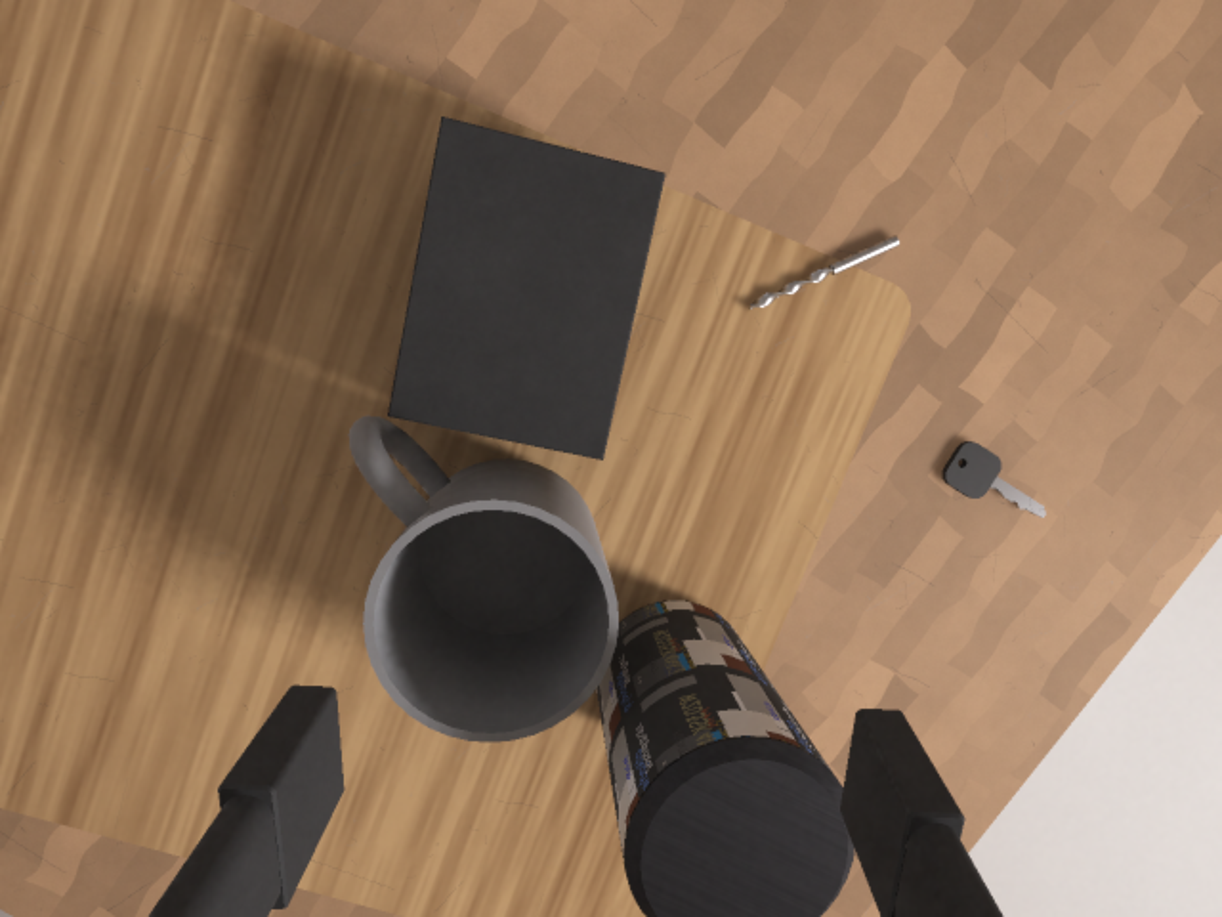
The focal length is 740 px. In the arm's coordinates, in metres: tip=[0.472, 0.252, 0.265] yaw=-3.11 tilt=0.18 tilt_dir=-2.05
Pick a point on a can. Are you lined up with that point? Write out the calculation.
Can: at (715, 776)
Going straight down, the gripper lands at: (566, 534)
Offset right in the picture ≈ 0.037 m
Offset up in the picture ≈ -0.037 m
Picture right, in the arm's axes = (cos(yaw), sin(yaw)) = (cos(-3.11), sin(-3.11)) = (-1.000, -0.032)
Picture up, in the arm's axes = (-sin(yaw), cos(yaw)) = (0.032, -1.000)
Move = offset right × picture right + offset up × picture up = 0.037 × (-1.000, -0.032) + (-0.037) × (0.032, -1.000) = (-0.038, 0.036) m
New position = tip + move = (0.472, 0.252) + (-0.038, 0.036) = (0.434, 0.288) m
Length of the move = √((-0.038)² + 0.036²) = 0.052 m
Lined up (within 0.02 m)? 0.052 ≥ 0.02, so no
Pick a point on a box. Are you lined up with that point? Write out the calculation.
Box: at (524, 289)
Going straight down, the gripper lands at: (566, 534)
Offset right in the picture ≈ -0.019 m
Offset up in the picture ≈ 0.095 m
Picture right, in the arm's axes = (cos(yaw), sin(yaw)) = (cos(-3.11), sin(-3.11)) = (-1.000, -0.032)
Picture up, in the arm's axes = (-sin(yaw), cos(yaw)) = (0.032, -1.000)
Move = offset right × picture right + offset up × picture up = -0.019 × (-1.000, -0.032) + 0.095 × (0.032, -1.000) = (0.022, -0.094) m
New position = tip + move = (0.472, 0.252) + (0.022, -0.094) = (0.494, 0.158) m
Length of the move = √(0.022² + (-0.094)²) = 0.097 m
Lined up (within 0.02 m)? 0.097 ≥ 0.02, so no
